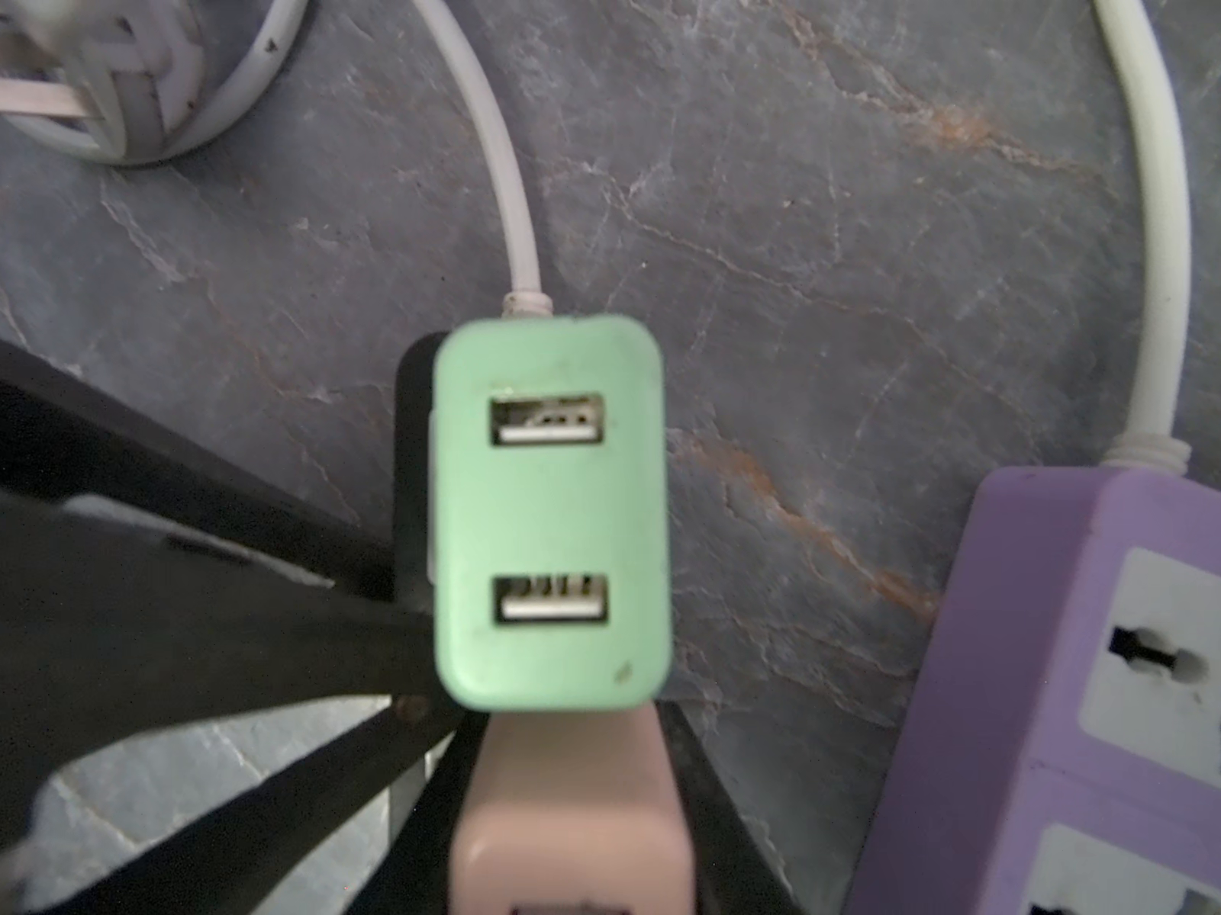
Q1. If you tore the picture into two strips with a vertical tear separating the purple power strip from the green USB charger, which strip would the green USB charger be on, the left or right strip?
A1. Left.

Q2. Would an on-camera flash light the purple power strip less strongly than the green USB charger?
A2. Yes.

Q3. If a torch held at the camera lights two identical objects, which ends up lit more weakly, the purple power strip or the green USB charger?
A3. The purple power strip.

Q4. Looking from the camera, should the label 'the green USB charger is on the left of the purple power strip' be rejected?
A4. No.

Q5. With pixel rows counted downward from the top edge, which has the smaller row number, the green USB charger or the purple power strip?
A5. The green USB charger.

